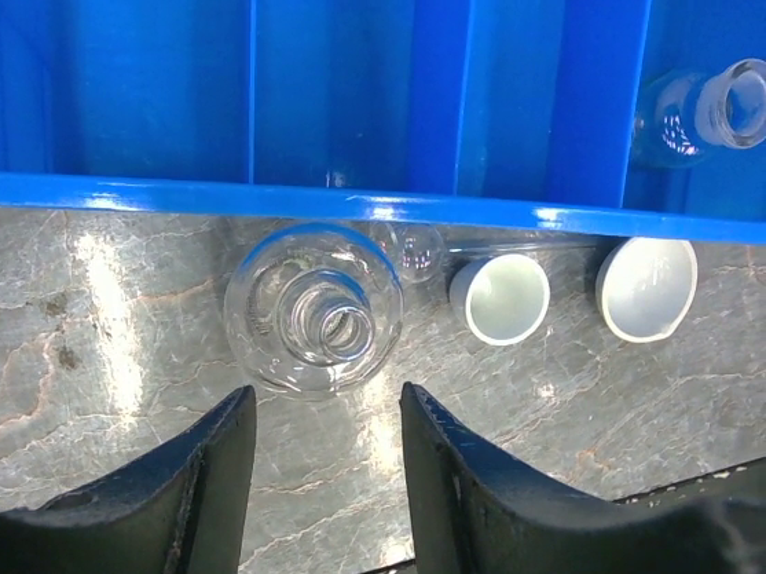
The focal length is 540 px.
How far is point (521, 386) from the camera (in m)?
0.319
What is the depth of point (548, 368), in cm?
32.0
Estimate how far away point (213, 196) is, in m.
0.174
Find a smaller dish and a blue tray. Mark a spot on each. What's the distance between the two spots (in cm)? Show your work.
Smaller dish: at (498, 293), depth ≈ 28.3 cm
Blue tray: at (477, 112), depth ≈ 27.4 cm
Offset across the image ≈ 9.3 cm
Depth offset = 28.3 - 27.4 = 0.9 cm
Distance = √(offset across the image² + depth offset²) = √(9.3² + 0.9²) = 9.3 cm
